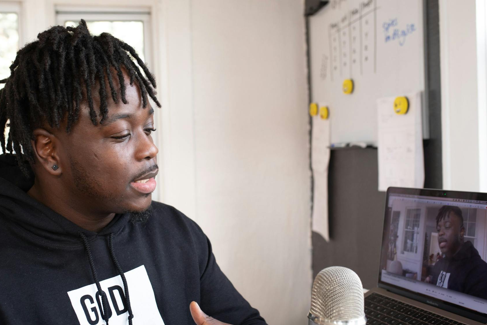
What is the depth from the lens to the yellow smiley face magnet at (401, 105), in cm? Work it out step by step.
Opposite edges: (401, 96), (401, 114)
Actual size parallel to the image plane ~ 6.5 cm
Size in the image = 114 - 96 = 18 px
Focal length ~ 430 px
Depth = focal length * actual size / size in the image = 430 * 6.5 / 18 = 155.3 cm
